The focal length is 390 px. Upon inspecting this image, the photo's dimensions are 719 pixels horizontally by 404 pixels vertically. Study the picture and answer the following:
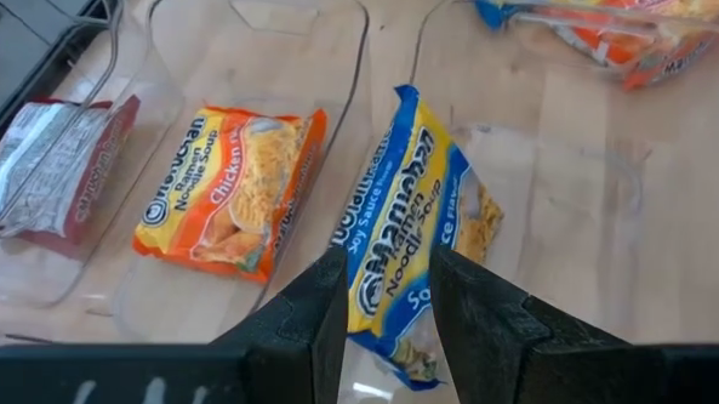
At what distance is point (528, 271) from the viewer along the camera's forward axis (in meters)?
0.25

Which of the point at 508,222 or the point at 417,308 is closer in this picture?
the point at 417,308

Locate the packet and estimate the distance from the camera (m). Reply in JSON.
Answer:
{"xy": [407, 240], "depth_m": 0.191}

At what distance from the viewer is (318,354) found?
0.07 m

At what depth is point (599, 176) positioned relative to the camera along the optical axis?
0.27m

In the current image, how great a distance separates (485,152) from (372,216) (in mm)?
151

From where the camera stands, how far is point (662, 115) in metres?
0.29

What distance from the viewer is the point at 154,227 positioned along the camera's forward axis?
279 mm

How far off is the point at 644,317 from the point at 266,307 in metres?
0.25

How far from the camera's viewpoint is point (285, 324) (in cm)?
6.4

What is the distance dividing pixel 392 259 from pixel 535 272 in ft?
0.40

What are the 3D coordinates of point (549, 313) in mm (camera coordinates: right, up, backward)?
(33, -19, -68)

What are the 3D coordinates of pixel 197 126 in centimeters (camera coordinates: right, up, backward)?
(-13.0, 6.0, -31.1)

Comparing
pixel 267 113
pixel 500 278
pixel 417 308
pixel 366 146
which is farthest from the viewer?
pixel 267 113

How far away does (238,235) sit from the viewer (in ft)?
0.87

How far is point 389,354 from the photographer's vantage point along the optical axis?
17.7 cm

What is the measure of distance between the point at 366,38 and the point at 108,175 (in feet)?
0.87

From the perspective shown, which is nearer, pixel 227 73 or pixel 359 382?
pixel 359 382
